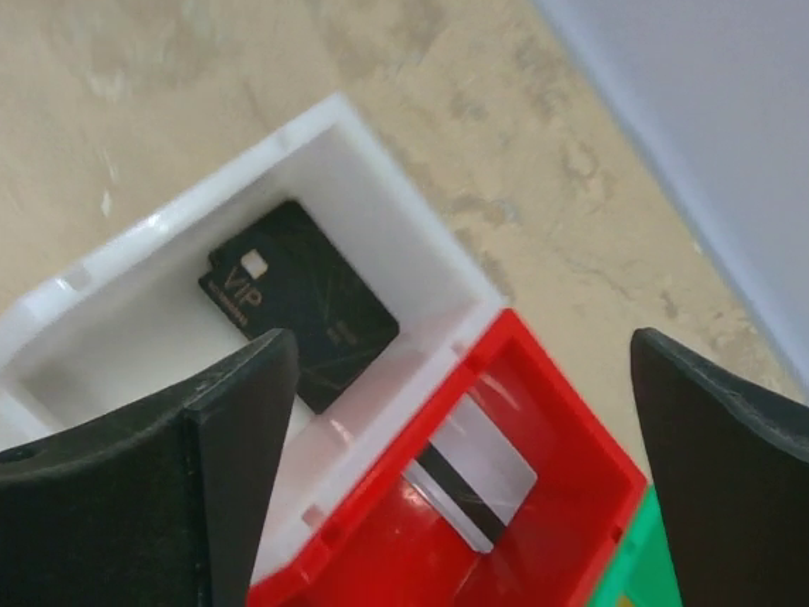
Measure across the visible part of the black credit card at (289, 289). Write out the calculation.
Physical size ≈ 9.1 cm
Edge pixels: (239, 234), (363, 370)
Size in pixels = √((363 − 239)² + (370 − 234)²) = 184 px
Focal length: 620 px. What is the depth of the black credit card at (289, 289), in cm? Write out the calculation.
Distance = focal length × physical size / size in pixels = 620 × 9.1 / 184 = 30.7 cm
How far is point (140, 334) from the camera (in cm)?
27.1
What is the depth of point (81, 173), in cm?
27.4
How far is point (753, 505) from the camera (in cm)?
8.7
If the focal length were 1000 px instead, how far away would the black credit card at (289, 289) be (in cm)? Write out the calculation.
Distance = focal length × physical size / size in pixels = 1000 × 9.1 / 184 = 49.5 cm
